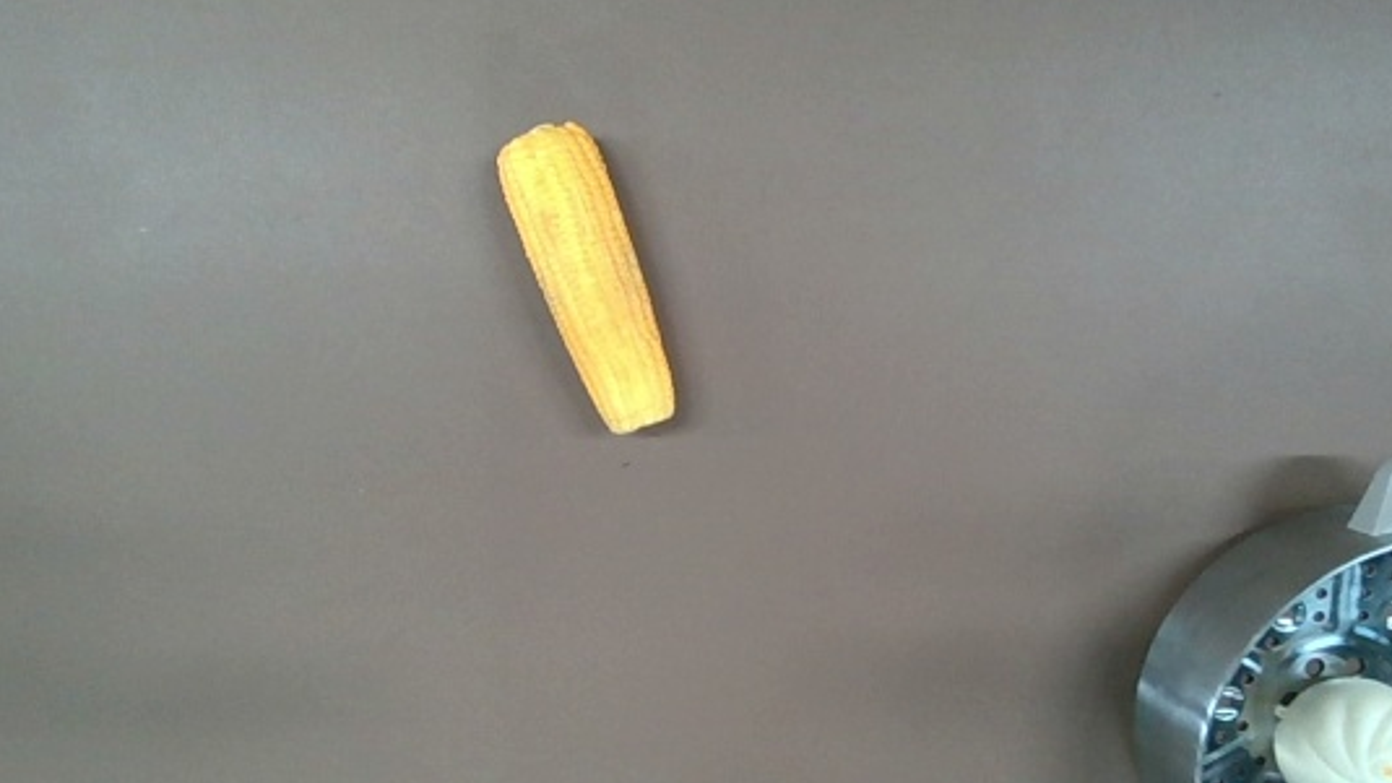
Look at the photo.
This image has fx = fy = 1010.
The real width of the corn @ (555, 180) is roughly 4.7 centimetres.
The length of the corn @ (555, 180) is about 15.1 centimetres.
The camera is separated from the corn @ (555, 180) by 47.7 centimetres.
